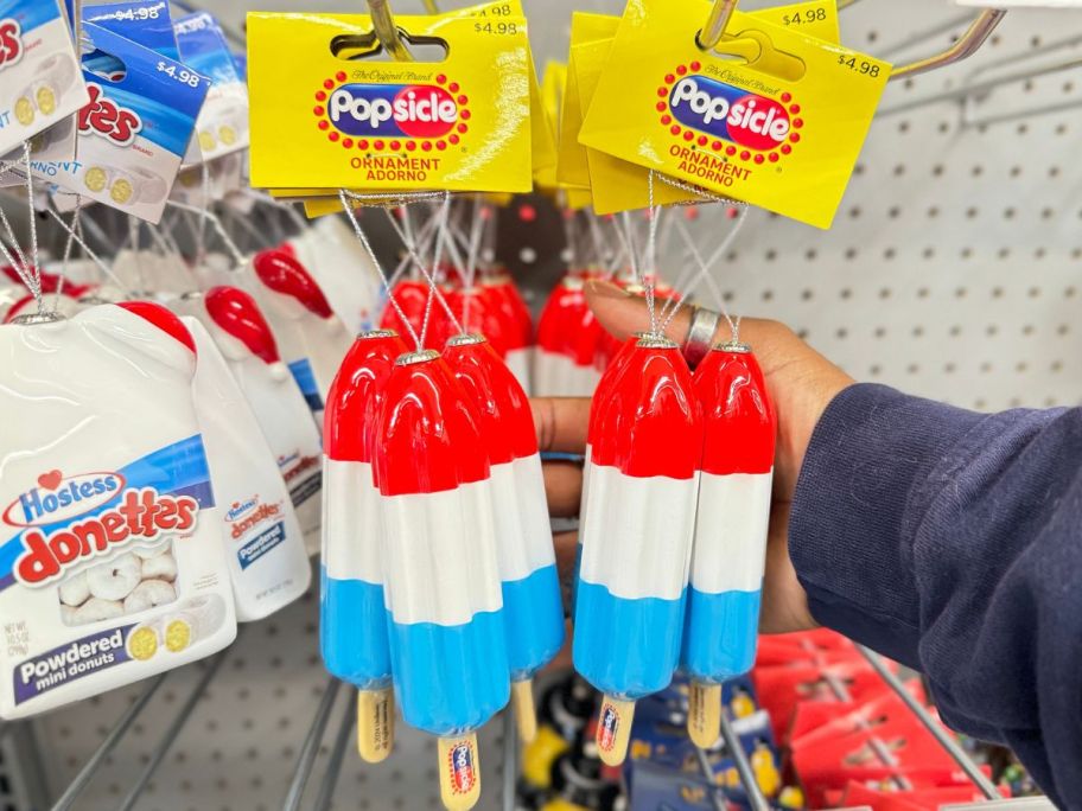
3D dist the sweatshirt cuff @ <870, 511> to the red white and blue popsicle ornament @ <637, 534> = 7.9 centimetres.
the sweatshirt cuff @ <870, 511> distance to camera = 27.5 centimetres.
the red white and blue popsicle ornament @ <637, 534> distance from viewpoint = 25.5 centimetres.
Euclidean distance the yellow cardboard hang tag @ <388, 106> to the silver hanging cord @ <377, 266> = 4.6 centimetres.
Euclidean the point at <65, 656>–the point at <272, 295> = 16.4 centimetres.
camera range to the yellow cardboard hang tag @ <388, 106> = 25.0 centimetres.
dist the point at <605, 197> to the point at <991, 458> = 13.7 centimetres.
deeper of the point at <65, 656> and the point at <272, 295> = The point at <272, 295>.
